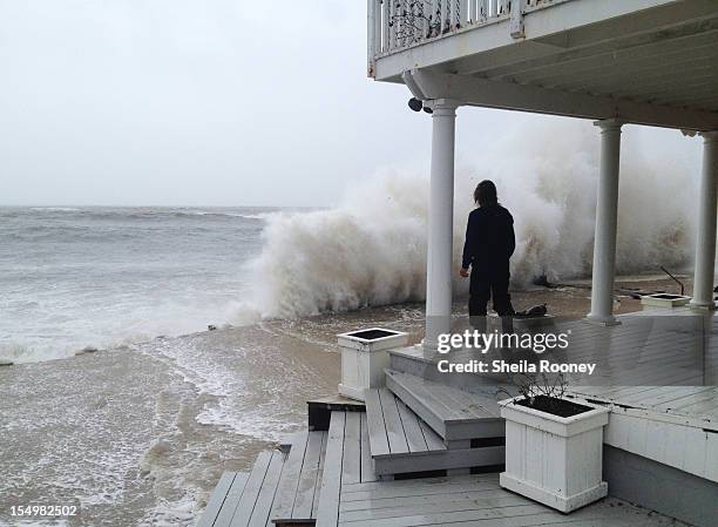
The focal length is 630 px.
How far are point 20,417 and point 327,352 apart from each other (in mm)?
5048

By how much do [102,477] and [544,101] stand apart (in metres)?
5.59

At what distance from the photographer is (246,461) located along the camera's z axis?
6.33m

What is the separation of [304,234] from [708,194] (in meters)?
12.1

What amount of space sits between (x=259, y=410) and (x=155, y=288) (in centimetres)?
1533

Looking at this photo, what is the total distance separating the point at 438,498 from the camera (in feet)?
12.2

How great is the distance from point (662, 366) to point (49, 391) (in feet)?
27.3

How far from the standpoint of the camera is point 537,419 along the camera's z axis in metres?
3.49

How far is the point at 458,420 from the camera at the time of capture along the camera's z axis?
13.2 ft

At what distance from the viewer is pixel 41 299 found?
18984mm

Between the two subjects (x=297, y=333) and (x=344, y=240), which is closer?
(x=297, y=333)

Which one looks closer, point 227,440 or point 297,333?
point 227,440

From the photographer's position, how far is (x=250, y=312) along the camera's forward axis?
1586 cm

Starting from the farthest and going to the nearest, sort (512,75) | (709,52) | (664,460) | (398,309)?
(398,309), (512,75), (709,52), (664,460)

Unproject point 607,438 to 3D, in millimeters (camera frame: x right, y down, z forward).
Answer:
(1439, 1014, 3629)

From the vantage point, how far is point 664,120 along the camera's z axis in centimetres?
704

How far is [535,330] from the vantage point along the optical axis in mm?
5289

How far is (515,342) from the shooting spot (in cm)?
507

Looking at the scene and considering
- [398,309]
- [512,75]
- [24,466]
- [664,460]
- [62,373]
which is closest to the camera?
[664,460]

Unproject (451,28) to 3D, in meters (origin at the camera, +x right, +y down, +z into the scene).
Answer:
(0.71, -1.81, 4.82)

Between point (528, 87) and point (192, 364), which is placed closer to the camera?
point (528, 87)

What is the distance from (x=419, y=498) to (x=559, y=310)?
36.7 feet

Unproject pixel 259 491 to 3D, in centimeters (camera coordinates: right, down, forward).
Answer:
(-71, 163, 447)
